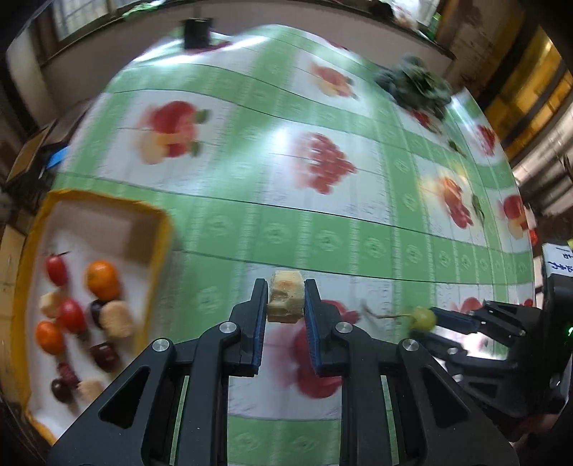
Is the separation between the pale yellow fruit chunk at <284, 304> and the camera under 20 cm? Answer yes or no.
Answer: Yes
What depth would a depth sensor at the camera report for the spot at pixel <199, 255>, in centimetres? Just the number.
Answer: 18.5
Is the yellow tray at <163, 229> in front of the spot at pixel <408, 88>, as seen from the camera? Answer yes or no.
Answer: Yes
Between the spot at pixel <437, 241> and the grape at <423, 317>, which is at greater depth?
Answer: spot at pixel <437, 241>
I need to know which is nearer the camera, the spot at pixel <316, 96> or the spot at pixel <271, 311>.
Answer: spot at pixel <271, 311>
